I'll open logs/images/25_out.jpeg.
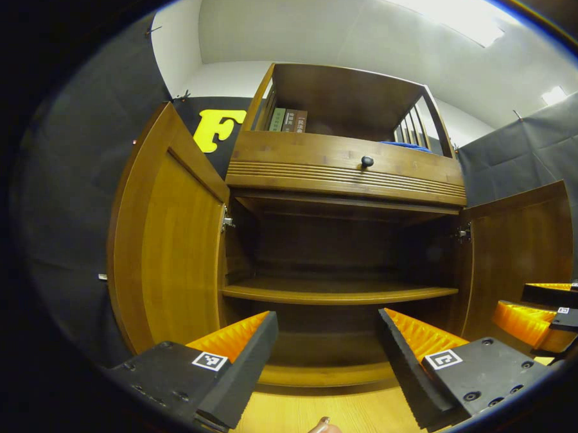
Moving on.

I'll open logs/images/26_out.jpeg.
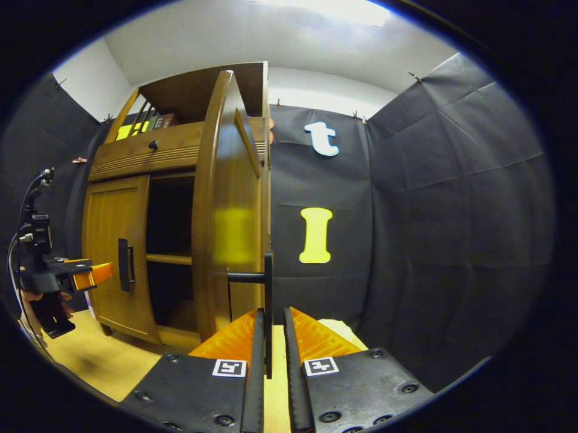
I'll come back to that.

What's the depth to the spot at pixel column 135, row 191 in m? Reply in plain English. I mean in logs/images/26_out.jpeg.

From where the picture was taken, the spot at pixel column 135, row 191 is about 0.368 m away.

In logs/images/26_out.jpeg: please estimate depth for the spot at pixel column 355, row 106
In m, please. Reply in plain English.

Along the camera's viewing axis, the spot at pixel column 355, row 106 is 1.581 m out.

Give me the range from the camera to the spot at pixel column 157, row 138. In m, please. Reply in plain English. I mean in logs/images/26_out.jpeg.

Along the camera's viewing axis, the spot at pixel column 157, row 138 is 0.388 m out.

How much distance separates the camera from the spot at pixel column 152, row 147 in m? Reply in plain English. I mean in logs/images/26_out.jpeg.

The z-distance from the camera to the spot at pixel column 152, row 147 is 0.366 m.

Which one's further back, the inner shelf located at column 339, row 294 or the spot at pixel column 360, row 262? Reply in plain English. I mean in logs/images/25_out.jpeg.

Ranking the inner shelf located at column 339, row 294 and the spot at pixel column 360, row 262 by depth, the farther comes out as the spot at pixel column 360, row 262.

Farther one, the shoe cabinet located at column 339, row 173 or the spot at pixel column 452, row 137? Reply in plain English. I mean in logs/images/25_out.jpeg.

Of the two, the shoe cabinet located at column 339, row 173 and the spot at pixel column 452, row 137, the farther is the spot at pixel column 452, row 137.

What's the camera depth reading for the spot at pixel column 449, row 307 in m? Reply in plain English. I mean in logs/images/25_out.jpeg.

The distance between the lens and the spot at pixel column 449, row 307 is 0.351 m.

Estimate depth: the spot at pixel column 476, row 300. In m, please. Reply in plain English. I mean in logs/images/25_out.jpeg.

Judging by eye, the spot at pixel column 476, row 300 is 0.273 m from the camera.

